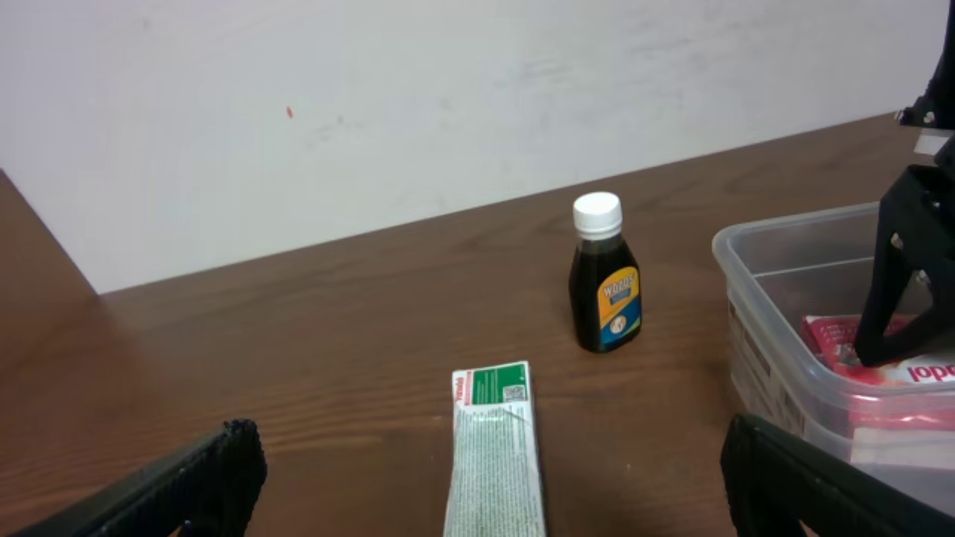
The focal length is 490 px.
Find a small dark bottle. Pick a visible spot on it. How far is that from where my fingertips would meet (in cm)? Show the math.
Where the fingertips would meet: at (476, 441), depth ≈ 9.5 cm
Small dark bottle: at (605, 269), depth ≈ 31.5 cm
Forward = object depth − fingertip depth = 31.5 − 9.5 = 22.0 cm
Right of the fingertips ≈ 8.1 cm
Down from the fingertips ≈ -3.4 cm
Straight-line distance = √(forward² + right² + down²) = √(22.0² + 8.1² + (-3.4)²) = 23.7 cm
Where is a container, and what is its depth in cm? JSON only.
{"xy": [794, 260], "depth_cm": 27.4}
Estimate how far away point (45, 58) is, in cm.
51.6
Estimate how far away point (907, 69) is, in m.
0.556
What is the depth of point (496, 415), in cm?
28.2
